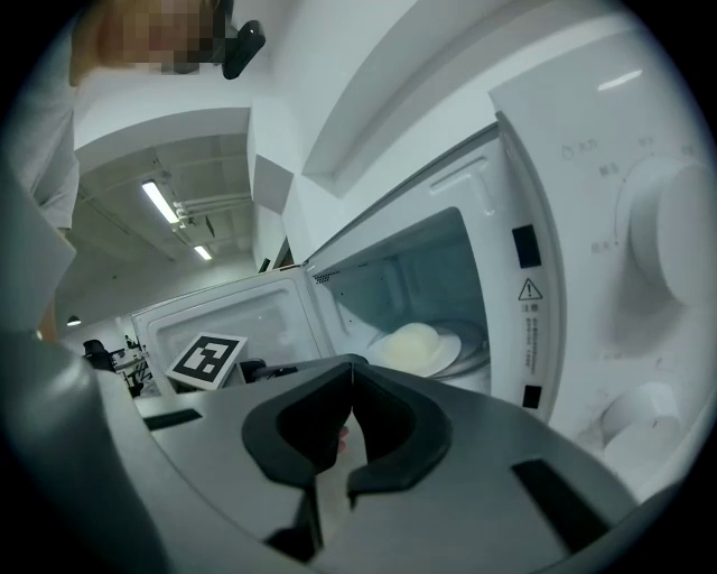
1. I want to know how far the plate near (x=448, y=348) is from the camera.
8.2 in
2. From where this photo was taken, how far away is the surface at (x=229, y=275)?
162.0 in
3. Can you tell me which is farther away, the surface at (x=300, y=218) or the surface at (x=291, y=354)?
The surface at (x=300, y=218)
